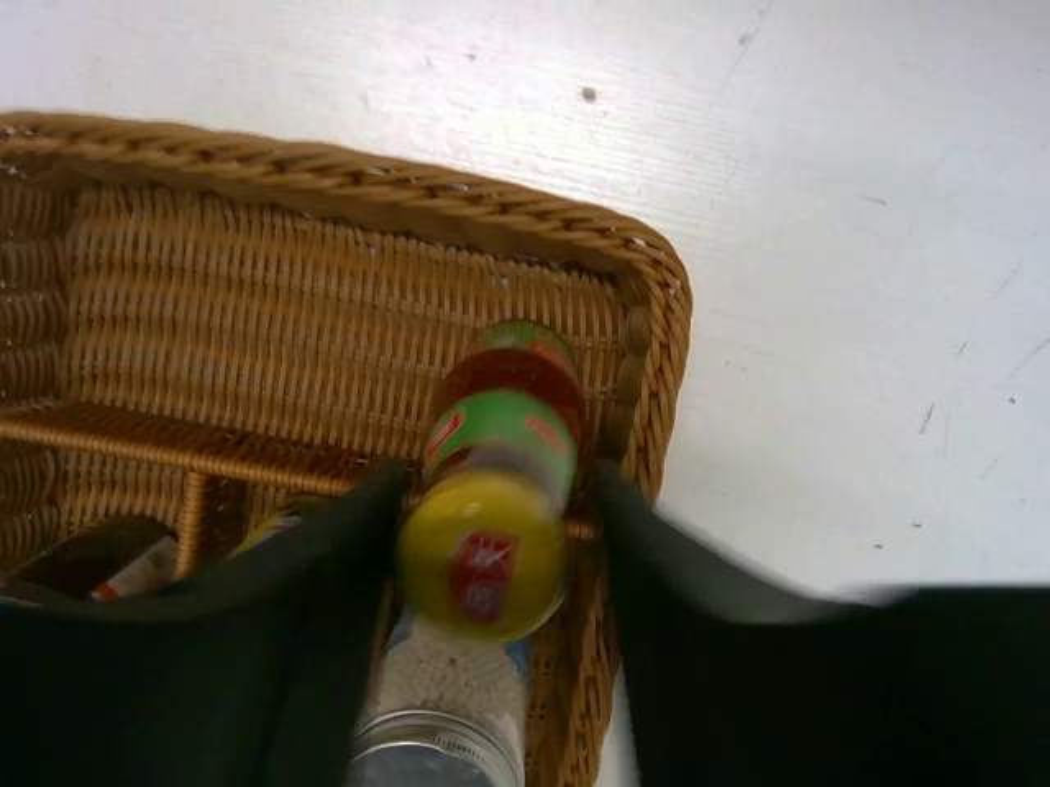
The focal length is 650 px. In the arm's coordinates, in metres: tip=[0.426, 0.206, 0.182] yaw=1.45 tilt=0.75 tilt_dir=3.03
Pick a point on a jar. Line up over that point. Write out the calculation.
Jar: pixel (483, 536)
Spot straight below the gripper: (498, 474)
Offset right in the image ≈ -0.002 m
Offset up in the image ≈ -0.008 m
Image right, in the arm's axes = (cos(yaw), sin(yaw)) = (cos(1.45), sin(1.45)) = (0.121, 0.993)
Image up, in the arm's axes = (-sin(yaw), cos(yaw)) = (-0.993, 0.121)
Move = offset right * image right + offset up * image up = -0.002 * (0.121, 0.993) + (-0.008) * (-0.993, 0.121) = (0.008, -0.003) m
New position = tip + move = (0.426, 0.206) + (0.008, -0.003) = (0.434, 0.203) m
Distance to move = sqrt(0.008^2 + (-0.003)^2) = 0.009 m
Lined up before the move (within 0.02 m)? 0.009 < 0.02, so yes
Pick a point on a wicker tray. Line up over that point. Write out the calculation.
Wicker tray: pixel (238, 312)
Spot straight below the gripper: (498, 474)
Offset right in the image ≈ -0.131 m
Offset up in the image ≈ 0.035 m
Image right, in the arm's axes = (cos(yaw), sin(yaw)) = (cos(1.45), sin(1.45)) = (0.121, 0.993)
Image up, in the arm's axes = (-sin(yaw), cos(yaw)) = (-0.993, 0.121)
Move = offset right * image right + offset up * image up = -0.131 * (0.121, 0.993) + 0.035 * (-0.993, 0.121) = (-0.051, -0.126) m
New position = tip + move = (0.426, 0.206) + (-0.051, -0.126) = (0.375, 0.080) m
Distance to move = sqrt((-0.051)^2 + (-0.126)^2) = 0.136 m
Lined up before the move (within 0.02 m)? 0.136 >= 0.02, so no
